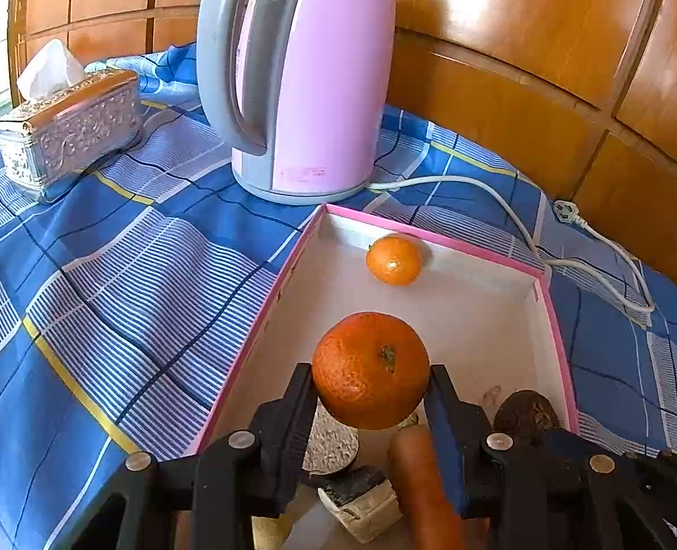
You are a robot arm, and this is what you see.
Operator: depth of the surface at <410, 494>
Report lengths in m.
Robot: 0.130 metres.
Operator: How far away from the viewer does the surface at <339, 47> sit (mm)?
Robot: I'd say 220 millimetres.
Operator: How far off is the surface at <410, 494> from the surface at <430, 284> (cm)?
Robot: Best guess: 16.1 centimetres.
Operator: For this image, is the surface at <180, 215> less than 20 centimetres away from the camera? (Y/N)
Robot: N
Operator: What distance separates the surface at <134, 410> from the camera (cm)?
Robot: 15.1 centimetres from the camera.
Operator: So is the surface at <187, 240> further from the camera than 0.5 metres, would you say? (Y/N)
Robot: N
